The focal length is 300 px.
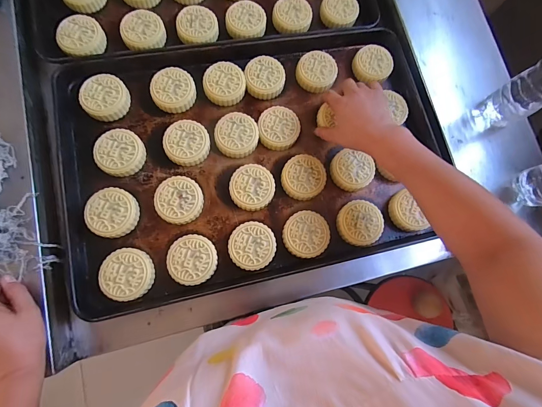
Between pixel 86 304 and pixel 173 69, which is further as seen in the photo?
pixel 173 69

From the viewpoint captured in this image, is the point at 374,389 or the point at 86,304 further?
the point at 86,304

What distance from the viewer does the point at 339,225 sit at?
0.483 meters

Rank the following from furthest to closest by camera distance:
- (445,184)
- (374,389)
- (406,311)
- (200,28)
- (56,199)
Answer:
1. (406,311)
2. (200,28)
3. (56,199)
4. (445,184)
5. (374,389)

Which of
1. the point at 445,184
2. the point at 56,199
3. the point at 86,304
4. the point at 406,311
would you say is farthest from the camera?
the point at 406,311

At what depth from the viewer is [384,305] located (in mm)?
912

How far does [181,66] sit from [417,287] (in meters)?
0.846

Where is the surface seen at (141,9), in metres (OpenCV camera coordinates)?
(-0.223, -0.332, 0.527)

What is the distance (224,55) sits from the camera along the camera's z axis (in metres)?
0.523

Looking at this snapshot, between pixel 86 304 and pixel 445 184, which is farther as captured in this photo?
pixel 86 304

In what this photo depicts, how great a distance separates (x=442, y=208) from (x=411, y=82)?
0.296 m

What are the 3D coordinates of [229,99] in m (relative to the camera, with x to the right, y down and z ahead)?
(-0.069, -0.175, 0.515)

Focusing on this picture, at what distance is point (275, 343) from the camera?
0.857 feet

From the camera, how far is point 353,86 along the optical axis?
0.466 meters

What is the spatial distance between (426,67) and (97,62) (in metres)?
0.557

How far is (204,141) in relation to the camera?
1.600ft

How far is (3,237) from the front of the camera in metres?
0.408

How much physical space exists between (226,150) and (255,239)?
152mm

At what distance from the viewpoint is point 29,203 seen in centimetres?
42.9

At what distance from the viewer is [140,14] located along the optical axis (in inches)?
20.56

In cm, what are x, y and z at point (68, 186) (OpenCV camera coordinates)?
(-29.9, -2.5, 45.6)

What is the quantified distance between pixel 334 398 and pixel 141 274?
0.318 metres

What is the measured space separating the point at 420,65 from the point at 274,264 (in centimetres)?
44.1
